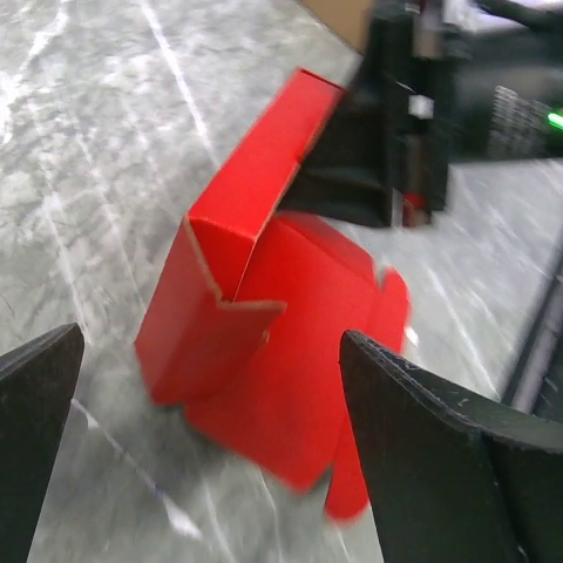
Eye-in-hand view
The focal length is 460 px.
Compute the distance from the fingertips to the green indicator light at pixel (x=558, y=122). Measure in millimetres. 157 millimetres
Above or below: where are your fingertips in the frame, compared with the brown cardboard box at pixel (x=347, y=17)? Below
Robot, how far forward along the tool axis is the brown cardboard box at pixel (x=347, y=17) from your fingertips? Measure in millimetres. 318 millimetres
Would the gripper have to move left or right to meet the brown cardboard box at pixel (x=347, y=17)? Right
